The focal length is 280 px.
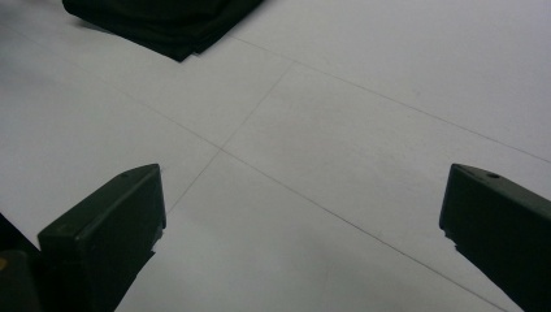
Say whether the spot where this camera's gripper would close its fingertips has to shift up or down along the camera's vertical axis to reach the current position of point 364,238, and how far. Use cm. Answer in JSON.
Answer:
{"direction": "down", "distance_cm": 3.6}

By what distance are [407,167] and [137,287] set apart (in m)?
0.17

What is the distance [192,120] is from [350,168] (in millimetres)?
111

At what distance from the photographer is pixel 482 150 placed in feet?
0.56

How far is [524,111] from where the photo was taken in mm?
183

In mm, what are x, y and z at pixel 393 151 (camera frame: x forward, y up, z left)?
(175, 3, -74)

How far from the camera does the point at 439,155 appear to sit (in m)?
0.17

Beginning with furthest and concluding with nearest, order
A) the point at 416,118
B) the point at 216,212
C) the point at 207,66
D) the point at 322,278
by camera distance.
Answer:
the point at 207,66
the point at 416,118
the point at 216,212
the point at 322,278

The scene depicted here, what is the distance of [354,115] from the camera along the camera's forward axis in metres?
0.19

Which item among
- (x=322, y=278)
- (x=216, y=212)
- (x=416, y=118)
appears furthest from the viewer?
(x=416, y=118)

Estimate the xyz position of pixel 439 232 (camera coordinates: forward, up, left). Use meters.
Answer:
(0.149, -0.040, -0.088)

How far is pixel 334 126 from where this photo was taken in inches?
7.36

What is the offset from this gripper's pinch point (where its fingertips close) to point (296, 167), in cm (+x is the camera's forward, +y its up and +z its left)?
(6.2, 0.2, -0.5)

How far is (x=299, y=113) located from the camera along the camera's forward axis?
19.4cm

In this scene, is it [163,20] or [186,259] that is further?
[163,20]

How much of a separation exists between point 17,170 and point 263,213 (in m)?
0.17

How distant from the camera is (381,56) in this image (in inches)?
8.46

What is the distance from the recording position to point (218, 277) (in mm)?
146

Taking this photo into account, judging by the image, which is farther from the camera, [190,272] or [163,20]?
[163,20]

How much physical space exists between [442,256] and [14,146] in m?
0.28

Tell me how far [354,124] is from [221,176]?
3.64 inches

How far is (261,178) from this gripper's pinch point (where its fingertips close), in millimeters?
62

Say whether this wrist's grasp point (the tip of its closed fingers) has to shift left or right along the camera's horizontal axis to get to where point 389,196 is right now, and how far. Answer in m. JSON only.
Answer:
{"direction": "right", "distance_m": 0.057}

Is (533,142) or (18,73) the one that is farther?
(18,73)

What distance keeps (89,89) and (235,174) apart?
0.15 m

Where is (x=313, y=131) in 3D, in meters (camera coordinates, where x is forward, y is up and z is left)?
(0.186, 0.016, -0.026)

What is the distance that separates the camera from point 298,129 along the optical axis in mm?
188
